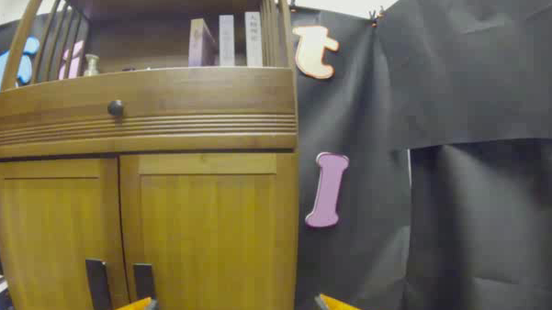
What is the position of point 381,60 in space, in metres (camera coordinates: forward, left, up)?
(1.210, -0.484, 0.488)

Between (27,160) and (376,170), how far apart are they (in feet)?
3.69

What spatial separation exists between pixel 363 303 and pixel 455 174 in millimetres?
698

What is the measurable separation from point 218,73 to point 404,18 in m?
1.00

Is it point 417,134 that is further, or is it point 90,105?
point 417,134

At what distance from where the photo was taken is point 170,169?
0.44m

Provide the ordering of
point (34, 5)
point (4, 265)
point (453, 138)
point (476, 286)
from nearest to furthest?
point (4, 265) → point (34, 5) → point (476, 286) → point (453, 138)

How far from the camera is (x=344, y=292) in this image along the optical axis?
1.06 metres

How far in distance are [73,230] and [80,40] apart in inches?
29.54

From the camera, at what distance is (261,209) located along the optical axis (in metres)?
0.46

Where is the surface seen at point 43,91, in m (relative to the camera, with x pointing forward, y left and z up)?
(0.400, 0.412, 0.150)

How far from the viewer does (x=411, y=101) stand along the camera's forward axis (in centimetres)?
104.7

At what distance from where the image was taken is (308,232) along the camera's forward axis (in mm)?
1054

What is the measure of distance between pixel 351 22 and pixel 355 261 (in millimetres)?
1177

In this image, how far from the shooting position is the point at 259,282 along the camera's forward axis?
45.0 centimetres

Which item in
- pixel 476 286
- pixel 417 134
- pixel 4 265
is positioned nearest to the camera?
pixel 4 265

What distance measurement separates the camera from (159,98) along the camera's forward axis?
442 mm

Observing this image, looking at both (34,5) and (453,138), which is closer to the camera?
(34,5)

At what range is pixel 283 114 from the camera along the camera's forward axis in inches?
18.60

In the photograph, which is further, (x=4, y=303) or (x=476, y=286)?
(x=476, y=286)

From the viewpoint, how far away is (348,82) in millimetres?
1158

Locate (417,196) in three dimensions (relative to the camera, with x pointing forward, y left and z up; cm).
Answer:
(104.7, -55.9, -16.7)

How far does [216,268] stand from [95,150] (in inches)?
11.79
